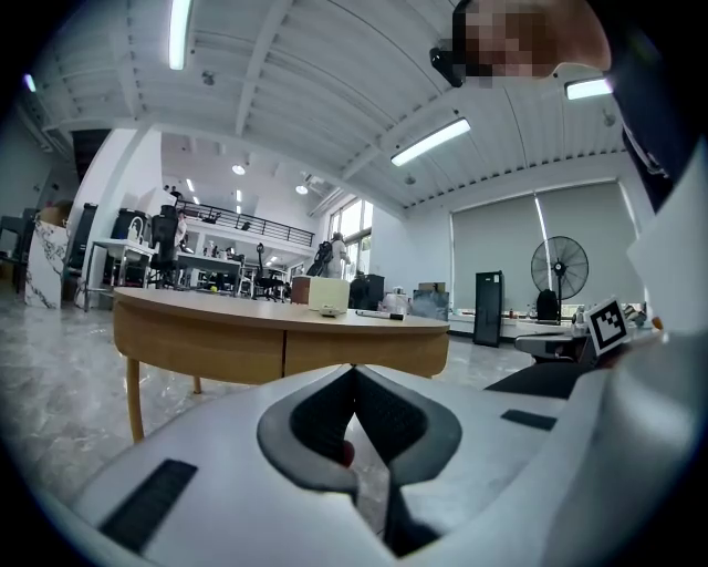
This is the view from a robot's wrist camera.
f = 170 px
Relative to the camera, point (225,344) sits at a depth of 246 millimeters.
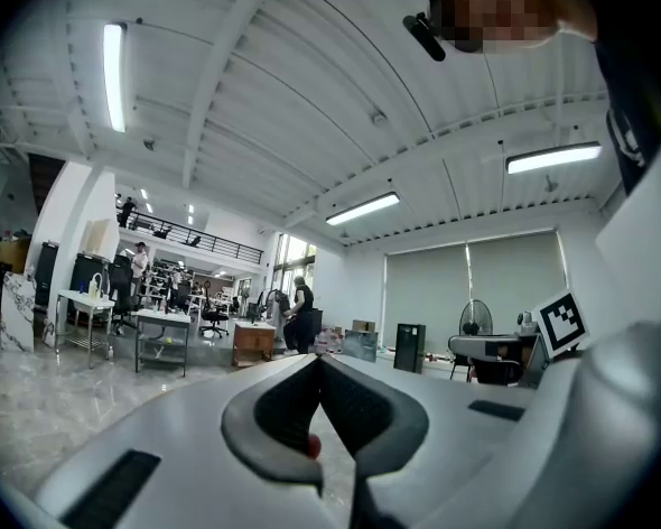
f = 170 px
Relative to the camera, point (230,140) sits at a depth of 1581 millimeters.
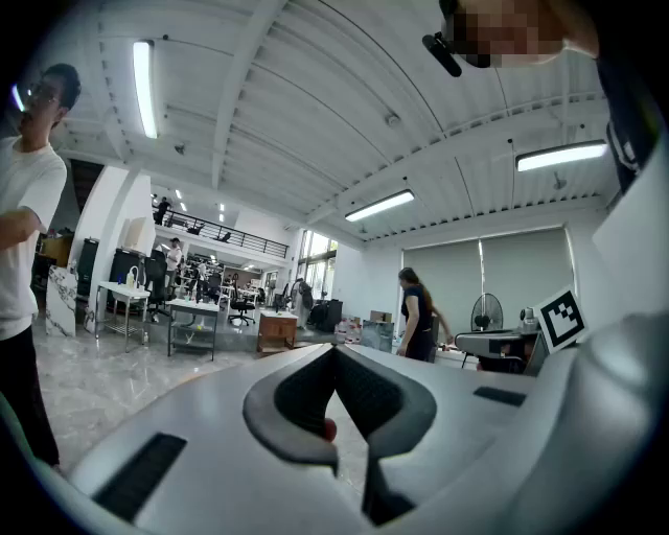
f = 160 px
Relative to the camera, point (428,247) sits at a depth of 3424 millimeters.
